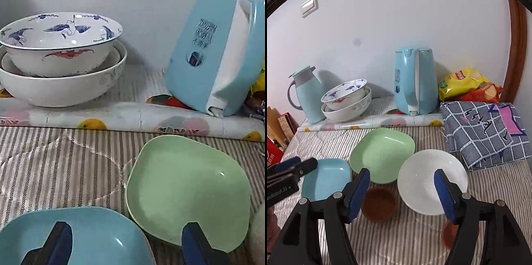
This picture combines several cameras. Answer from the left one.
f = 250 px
* **measured depth of the fruit-patterned sheet at pixel (50, 118):** 31.5cm.
* **measured depth of the point at (56, 204):** 25.1cm.
* **measured depth of the point at (51, 1):** 37.9cm.
